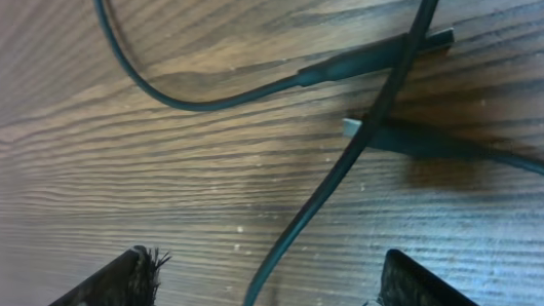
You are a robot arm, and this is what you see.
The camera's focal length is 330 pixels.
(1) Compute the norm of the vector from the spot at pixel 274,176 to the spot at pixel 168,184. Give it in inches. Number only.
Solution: 2.6
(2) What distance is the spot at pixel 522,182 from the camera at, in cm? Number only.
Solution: 10.5
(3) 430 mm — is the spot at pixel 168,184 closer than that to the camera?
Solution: Yep
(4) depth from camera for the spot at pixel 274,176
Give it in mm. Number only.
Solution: 146
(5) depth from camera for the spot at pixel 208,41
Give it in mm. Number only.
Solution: 144
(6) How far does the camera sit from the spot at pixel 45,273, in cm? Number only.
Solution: 27.3
